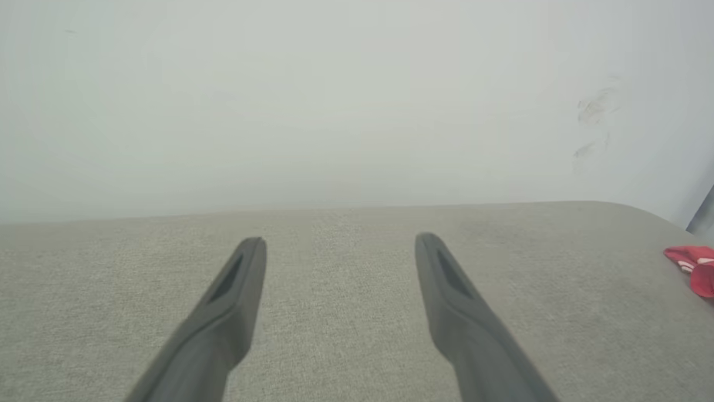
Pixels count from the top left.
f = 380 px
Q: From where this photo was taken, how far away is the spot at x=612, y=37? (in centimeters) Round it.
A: ~66 cm
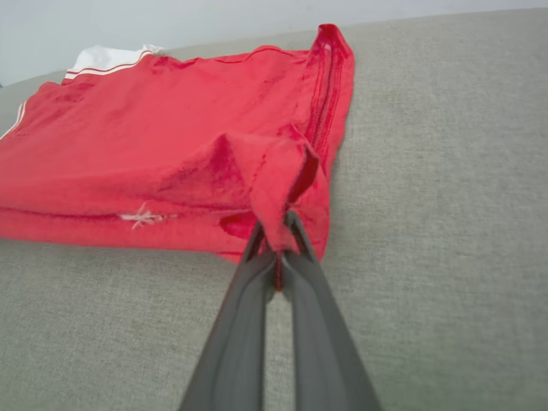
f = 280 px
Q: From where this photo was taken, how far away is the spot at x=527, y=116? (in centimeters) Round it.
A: ~19 cm
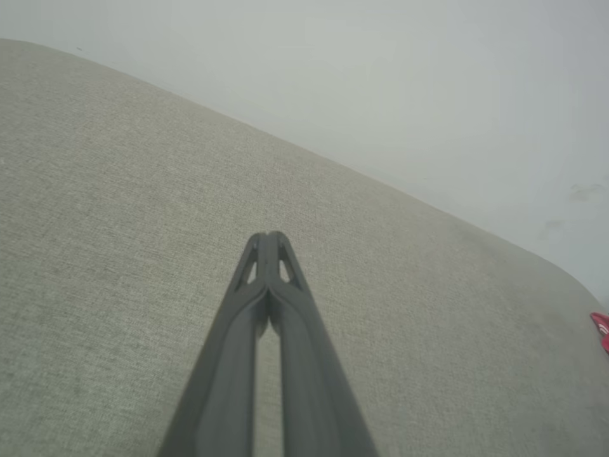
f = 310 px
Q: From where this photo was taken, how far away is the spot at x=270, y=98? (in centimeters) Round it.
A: ~60 cm
